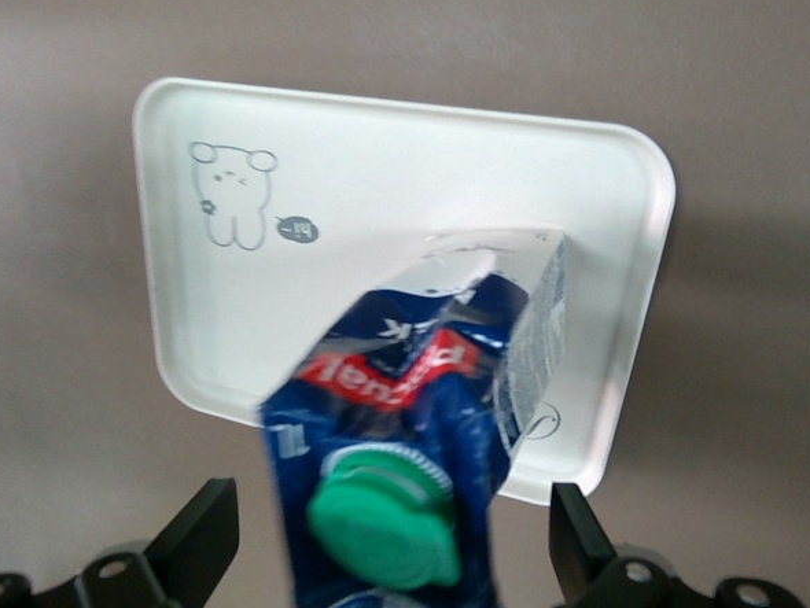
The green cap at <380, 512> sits 5.4 cm from the gripper's fingertips.
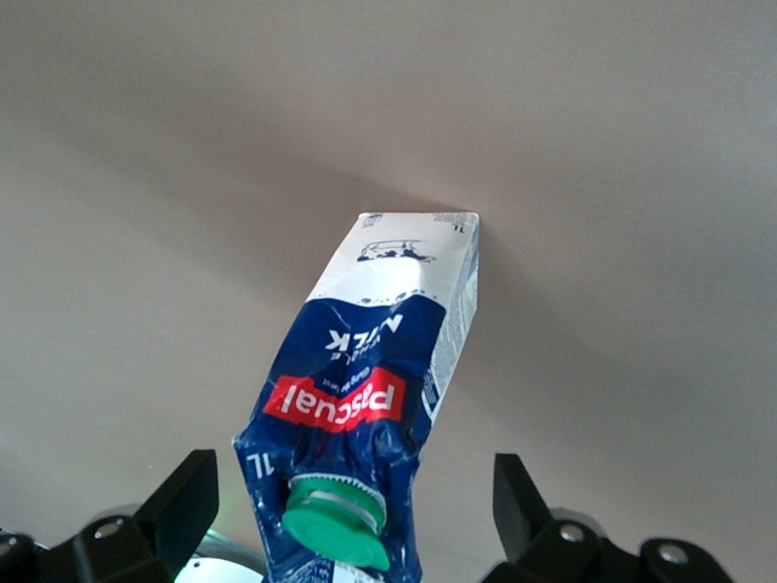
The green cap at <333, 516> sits 3.5 cm from the gripper's fingertips.
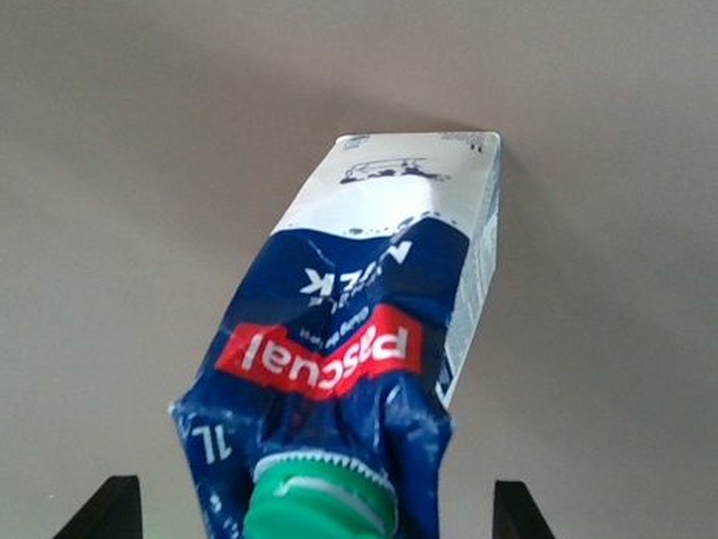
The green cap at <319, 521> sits 5.5 cm from the gripper's fingertips.
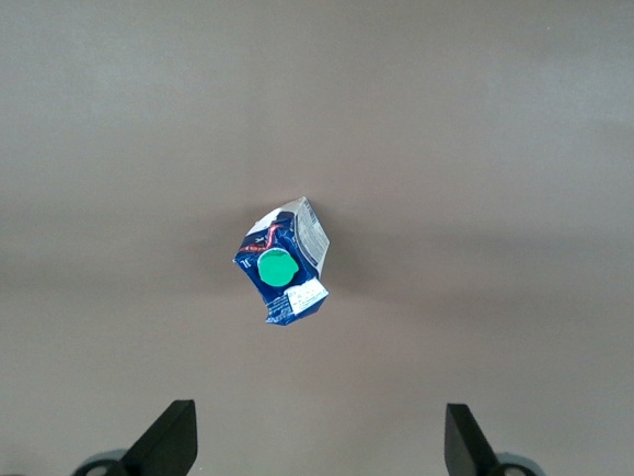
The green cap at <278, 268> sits 21.8 cm from the gripper's fingertips.
